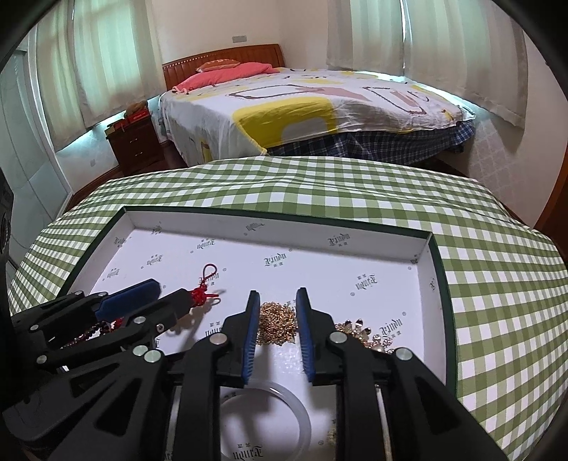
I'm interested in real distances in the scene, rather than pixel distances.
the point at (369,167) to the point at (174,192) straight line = 30.9 centimeters.
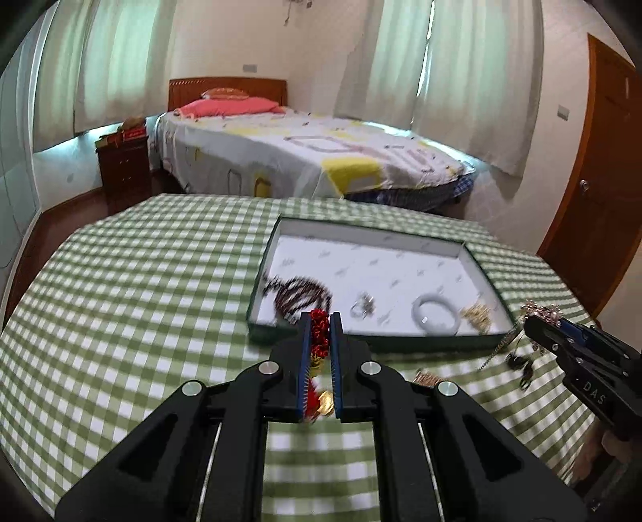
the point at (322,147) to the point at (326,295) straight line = 57.0 centimeters.
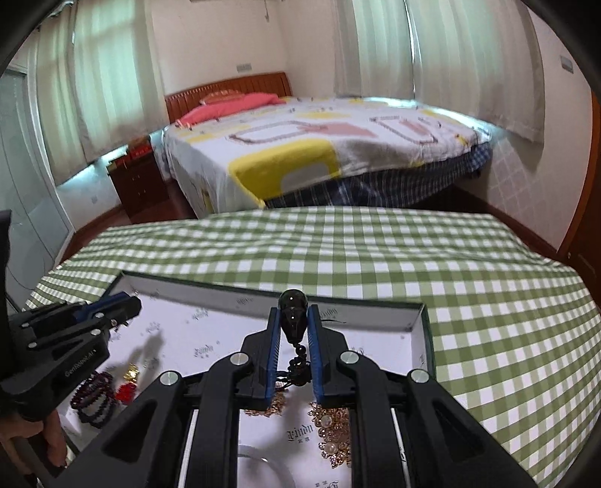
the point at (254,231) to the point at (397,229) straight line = 21.3 centimeters.
